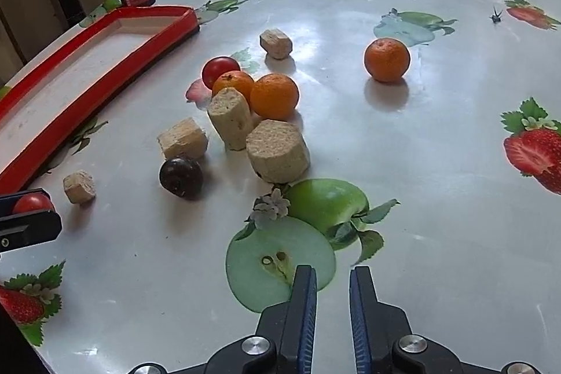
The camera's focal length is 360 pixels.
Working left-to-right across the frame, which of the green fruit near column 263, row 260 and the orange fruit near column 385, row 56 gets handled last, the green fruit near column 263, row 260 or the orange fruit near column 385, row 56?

the orange fruit

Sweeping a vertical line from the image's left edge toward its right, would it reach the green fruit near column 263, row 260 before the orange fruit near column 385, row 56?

yes

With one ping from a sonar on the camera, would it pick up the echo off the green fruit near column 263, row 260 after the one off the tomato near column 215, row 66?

no

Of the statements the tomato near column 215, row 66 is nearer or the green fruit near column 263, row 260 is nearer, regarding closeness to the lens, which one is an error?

the tomato is nearer

